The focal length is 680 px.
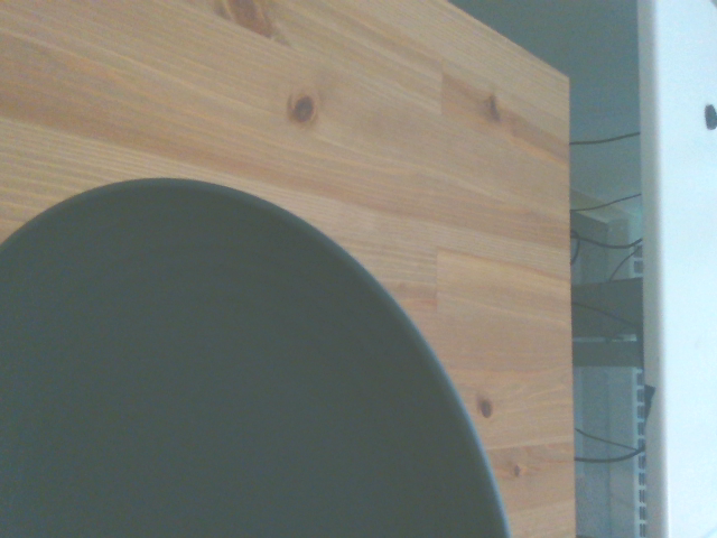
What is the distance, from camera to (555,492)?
0.56 m

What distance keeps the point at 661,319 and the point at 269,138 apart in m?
0.50

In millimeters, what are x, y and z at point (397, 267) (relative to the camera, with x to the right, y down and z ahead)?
(25, -1, 438)

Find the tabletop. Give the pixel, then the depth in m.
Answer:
[370,122], 0.430 m

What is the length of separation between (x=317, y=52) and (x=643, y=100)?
18.33 inches

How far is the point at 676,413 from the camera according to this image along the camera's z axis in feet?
2.30

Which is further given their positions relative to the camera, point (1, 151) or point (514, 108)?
point (514, 108)

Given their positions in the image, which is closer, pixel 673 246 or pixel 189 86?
pixel 189 86

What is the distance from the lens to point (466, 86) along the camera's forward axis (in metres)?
0.51

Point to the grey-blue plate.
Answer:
[225, 391]

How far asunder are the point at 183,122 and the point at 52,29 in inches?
2.69

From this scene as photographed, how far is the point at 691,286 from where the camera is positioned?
75.9 centimetres

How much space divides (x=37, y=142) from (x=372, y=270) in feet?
0.67

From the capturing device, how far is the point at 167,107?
32.8 cm

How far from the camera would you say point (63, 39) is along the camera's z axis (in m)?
0.29

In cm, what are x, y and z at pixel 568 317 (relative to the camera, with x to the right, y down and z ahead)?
(18.3, 4.3, 59.5)

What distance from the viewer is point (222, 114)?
34.9 centimetres

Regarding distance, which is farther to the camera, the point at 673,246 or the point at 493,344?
the point at 673,246

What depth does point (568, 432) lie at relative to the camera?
1.901ft
